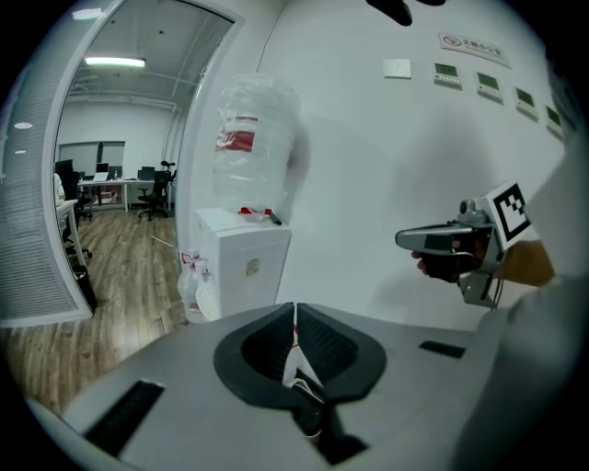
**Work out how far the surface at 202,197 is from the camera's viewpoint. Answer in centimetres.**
80.9cm.

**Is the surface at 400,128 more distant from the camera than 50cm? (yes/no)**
No.

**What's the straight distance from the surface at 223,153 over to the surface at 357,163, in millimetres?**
388mm.

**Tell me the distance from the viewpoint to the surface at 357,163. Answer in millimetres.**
358mm.

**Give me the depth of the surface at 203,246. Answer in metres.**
0.406m.

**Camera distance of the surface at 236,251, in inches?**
14.8in.

